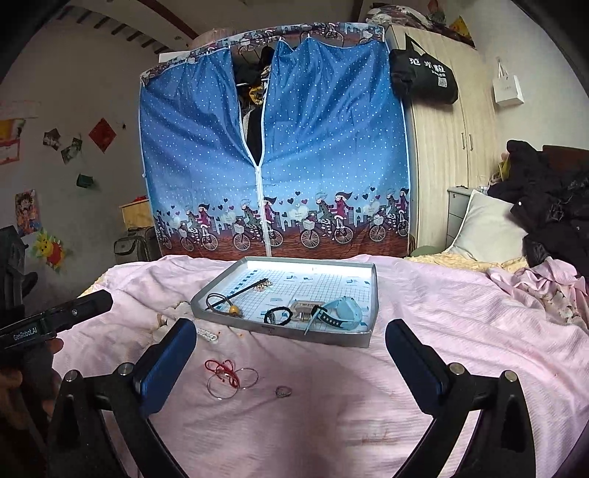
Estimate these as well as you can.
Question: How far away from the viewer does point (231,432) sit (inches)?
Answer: Around 7.6 inches.

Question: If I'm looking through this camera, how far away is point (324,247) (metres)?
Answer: About 1.164 metres.

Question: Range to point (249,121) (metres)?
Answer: Close to 1.015 metres.

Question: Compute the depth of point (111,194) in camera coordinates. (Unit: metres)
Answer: About 1.812 metres from the camera.

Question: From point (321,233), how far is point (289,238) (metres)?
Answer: Roughly 0.166 metres in a straight line.

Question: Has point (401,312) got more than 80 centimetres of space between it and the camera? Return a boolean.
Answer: False

